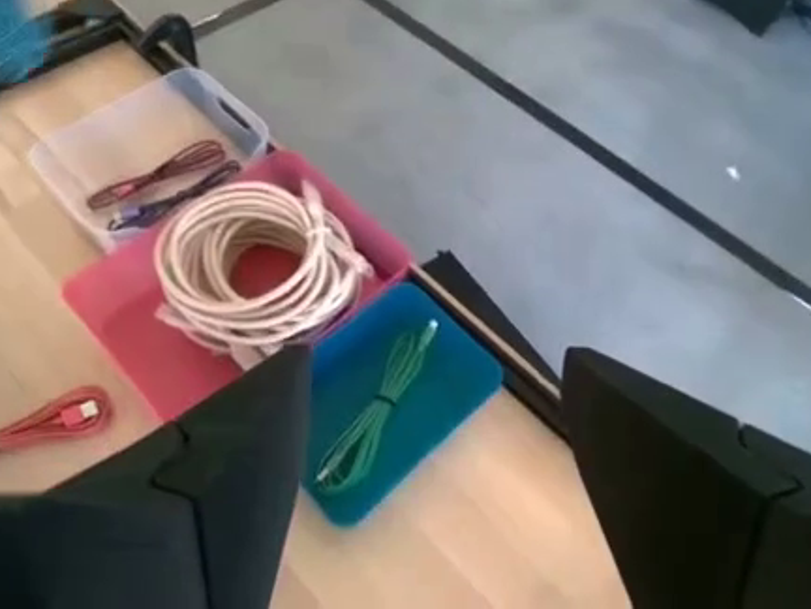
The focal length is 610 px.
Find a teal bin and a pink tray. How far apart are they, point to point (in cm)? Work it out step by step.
Teal bin: at (457, 382), depth ≈ 55.8 cm
Pink tray: at (177, 373), depth ≈ 54.4 cm
Offset in the image plane ≈ 25.1 cm
Depth offset = 55.8 − 54.4 = 1.4 cm
Total distance = √(offset in the image plane² + depth offset²) = √(25.1² + 1.4²) = 25.1 cm
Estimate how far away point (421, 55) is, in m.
2.145
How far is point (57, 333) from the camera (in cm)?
55.4
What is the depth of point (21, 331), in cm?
55.2
